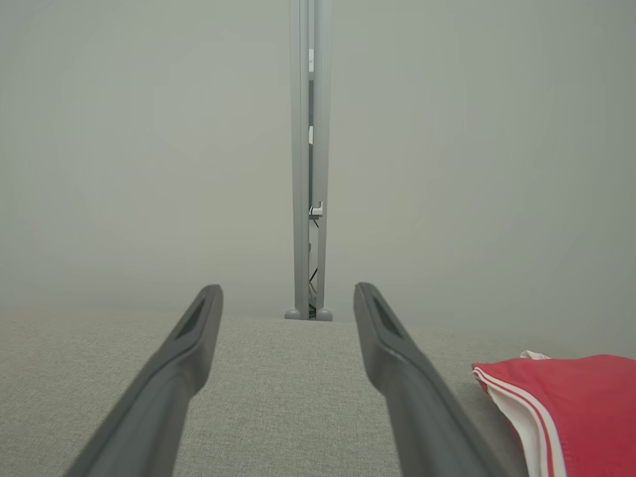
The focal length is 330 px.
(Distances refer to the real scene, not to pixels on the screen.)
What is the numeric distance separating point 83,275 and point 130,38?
529 millimetres

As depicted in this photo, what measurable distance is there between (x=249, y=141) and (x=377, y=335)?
0.661 m

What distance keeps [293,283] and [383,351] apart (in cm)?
68.8

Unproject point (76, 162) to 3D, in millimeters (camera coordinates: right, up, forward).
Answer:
(-523, 167, 668)

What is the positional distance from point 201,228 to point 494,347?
0.590m

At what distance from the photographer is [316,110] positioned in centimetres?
68.4

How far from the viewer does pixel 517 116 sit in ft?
2.165

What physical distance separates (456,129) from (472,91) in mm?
69

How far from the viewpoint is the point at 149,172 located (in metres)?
0.685

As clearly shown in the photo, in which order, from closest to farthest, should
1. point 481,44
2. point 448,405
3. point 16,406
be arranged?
point 448,405, point 16,406, point 481,44

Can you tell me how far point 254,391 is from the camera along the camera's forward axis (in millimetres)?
311

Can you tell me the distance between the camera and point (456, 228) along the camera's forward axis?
2.336 feet

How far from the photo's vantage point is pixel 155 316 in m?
0.466

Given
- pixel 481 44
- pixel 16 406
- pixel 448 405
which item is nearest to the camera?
pixel 448 405

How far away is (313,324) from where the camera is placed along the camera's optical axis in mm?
477

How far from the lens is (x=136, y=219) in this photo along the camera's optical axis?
0.706m

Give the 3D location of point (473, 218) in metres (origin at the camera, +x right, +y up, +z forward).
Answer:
(0.315, 0.040, 0.705)

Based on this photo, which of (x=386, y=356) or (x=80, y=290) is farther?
(x=80, y=290)

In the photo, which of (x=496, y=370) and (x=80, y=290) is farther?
(x=80, y=290)

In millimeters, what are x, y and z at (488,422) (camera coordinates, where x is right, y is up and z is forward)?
(153, -165, 292)

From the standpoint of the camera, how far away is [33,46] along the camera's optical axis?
0.611 meters

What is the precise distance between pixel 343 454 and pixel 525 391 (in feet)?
0.514

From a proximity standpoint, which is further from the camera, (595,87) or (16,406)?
(595,87)
